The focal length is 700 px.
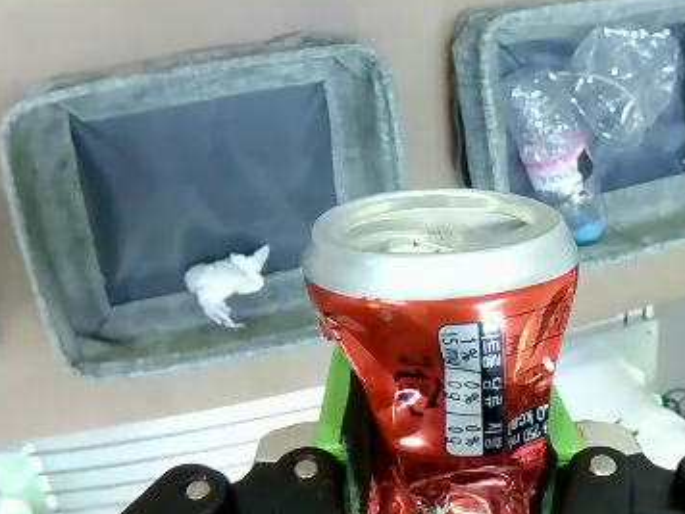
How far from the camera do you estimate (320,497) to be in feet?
0.334

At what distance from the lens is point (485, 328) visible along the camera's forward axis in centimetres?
10.3

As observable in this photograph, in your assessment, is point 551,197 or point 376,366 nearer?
point 376,366

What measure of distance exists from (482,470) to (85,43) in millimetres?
495

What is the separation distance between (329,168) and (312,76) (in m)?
0.079

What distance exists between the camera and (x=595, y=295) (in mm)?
678

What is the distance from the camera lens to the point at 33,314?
1.871ft

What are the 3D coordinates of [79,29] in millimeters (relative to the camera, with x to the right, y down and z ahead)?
(-209, -174, 502)

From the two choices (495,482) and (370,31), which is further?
(370,31)

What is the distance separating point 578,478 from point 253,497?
5.2 cm

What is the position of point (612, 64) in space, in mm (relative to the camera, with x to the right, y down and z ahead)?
(234, -166, 559)

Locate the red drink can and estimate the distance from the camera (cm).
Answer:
(445,368), 10.7 cm

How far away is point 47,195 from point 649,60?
533 mm

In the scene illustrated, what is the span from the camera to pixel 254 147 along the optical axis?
55.6 cm

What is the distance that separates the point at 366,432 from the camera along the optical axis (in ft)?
0.414

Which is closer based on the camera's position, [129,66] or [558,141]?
[129,66]

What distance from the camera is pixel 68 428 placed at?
2.001ft

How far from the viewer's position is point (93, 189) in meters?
0.539
